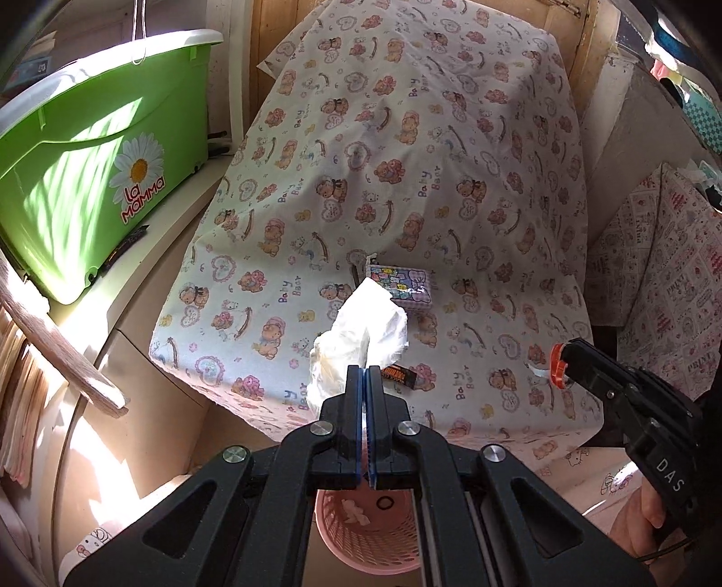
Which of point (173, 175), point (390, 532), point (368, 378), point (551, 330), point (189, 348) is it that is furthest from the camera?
point (390, 532)

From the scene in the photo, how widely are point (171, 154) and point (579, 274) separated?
2.435 feet

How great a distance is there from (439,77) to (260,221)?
0.299 metres

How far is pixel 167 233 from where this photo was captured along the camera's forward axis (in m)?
0.322

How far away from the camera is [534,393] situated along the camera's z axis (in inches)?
10.39

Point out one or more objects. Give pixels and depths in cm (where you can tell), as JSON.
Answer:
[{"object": "pink mesh basket", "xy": [365, 532]}, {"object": "crumpled white tissue", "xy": [361, 334], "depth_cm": 13.5}, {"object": "bear-print cloth", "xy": [406, 180], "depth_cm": 29.4}, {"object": "pastel tissue pack", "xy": [401, 289], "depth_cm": 29.5}, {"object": "black wrapper", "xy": [400, 375], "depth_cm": 25.7}]

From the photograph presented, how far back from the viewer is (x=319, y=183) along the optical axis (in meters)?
0.293

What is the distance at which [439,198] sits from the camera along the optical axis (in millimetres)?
297

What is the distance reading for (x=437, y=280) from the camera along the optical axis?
34.8cm

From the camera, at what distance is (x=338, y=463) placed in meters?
0.069

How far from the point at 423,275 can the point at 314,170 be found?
0.572 feet

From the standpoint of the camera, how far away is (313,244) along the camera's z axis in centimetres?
33.1

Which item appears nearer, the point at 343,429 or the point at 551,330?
the point at 343,429

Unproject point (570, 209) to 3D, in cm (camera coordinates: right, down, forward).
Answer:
(37.4, -16.2, 36.5)

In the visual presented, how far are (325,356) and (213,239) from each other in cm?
25.5

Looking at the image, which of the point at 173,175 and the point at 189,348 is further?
the point at 173,175

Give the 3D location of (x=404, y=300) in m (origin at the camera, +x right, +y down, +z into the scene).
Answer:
(0.048, 0.000, 0.289)

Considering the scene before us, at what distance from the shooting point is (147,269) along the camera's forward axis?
0.980ft
